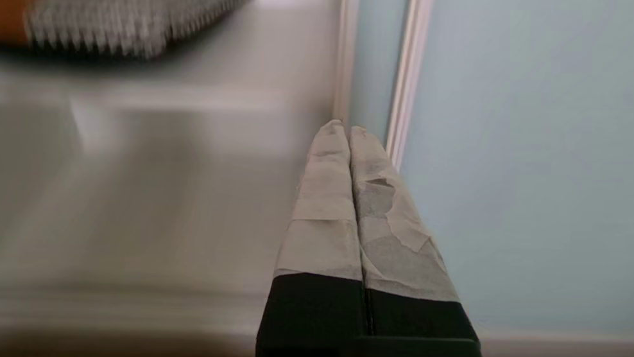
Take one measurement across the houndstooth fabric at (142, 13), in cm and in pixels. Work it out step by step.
Actual size ~ 29.9 cm
Edges: (25, 13), (227, 13)
Size in the image = 227 - 25 = 202 px
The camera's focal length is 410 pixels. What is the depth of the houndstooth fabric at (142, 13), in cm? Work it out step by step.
Depth = focal length * actual size / size in the image = 410 * 29.9 / 202 = 60.7 cm
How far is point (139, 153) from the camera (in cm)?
118.0
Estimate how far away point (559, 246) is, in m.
0.61
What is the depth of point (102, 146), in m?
1.17
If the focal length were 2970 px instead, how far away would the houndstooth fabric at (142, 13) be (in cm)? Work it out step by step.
Depth = focal length * actual size / size in the image = 2970 * 29.9 / 202 = 439.6 cm
